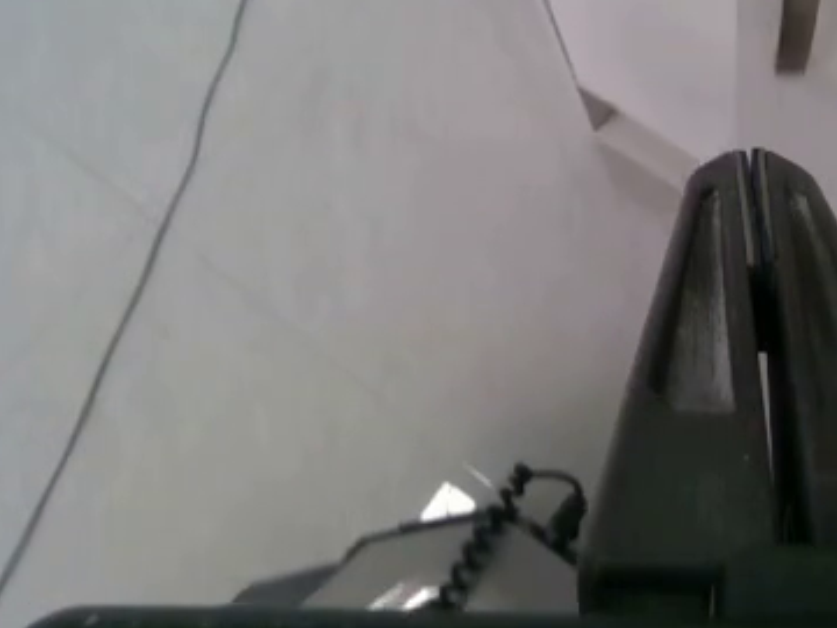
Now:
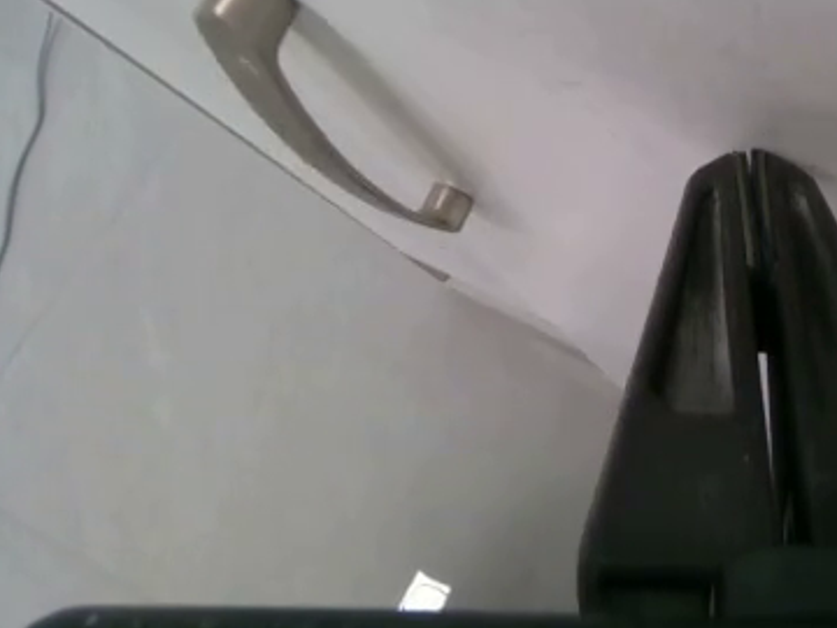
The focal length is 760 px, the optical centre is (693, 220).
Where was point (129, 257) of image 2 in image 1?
[330, 73]
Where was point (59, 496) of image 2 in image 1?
[252, 259]
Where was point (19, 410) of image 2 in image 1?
[227, 185]
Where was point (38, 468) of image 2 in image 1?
[237, 234]
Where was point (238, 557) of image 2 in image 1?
[392, 329]
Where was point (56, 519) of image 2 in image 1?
[248, 277]
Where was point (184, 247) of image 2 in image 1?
[377, 71]
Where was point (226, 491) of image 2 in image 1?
[388, 275]
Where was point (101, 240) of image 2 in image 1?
[308, 57]
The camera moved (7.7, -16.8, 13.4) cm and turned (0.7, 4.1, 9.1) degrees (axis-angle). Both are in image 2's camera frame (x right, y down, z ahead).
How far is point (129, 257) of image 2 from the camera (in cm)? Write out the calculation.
In image 1: (330, 73)
Lens distortion: small
With the camera's turn undone = (330, 73) rotated by (-0.7, -4.1, -9.1) degrees = (243, 143)
Shift in x = 243 - 129 = 114 px
Pixels from centre = 243 - 693 = -450 px
Depth = (focal length * move right - pixels from centre * move ahead) / shift = (760 * 7.7 - (-450) * 13.4) / 114 = (5852 - (-6030)) / 114 = 11882 / 114 = 104.2 cm
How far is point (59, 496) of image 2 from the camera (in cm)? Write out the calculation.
In image 1: (252, 259)
Lens distortion: small
With the camera's turn undone = (252, 259) rotated by (-0.7, -4.1, -9.1) degrees = (189, 347)
Shift in y = 347 - 496 = -149 px
Pixels from centre = 347 - 220 = 127 px
Depth = (focal length * move down - pixels from centre * move ahead) / shift = (760 * (-16.8) - 127 * 13.4) / (-149) = (-12768 - 1701.8) / (-149) = -14469.8 / (-149) = 97.1 cm
